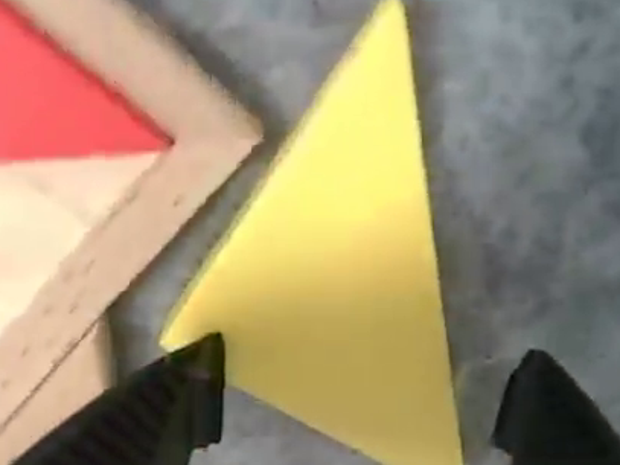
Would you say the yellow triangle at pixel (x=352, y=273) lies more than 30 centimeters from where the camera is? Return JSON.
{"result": false}

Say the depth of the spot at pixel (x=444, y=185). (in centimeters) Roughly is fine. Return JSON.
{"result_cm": 11}

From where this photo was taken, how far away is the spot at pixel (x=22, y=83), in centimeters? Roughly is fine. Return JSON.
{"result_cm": 9}

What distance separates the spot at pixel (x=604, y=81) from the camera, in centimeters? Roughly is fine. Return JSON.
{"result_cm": 11}

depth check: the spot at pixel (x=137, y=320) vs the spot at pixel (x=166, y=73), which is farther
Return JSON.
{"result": "spot at pixel (x=137, y=320)"}

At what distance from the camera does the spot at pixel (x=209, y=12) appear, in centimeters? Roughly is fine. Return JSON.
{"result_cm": 10}

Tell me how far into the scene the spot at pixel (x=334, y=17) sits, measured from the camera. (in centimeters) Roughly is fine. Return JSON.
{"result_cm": 10}

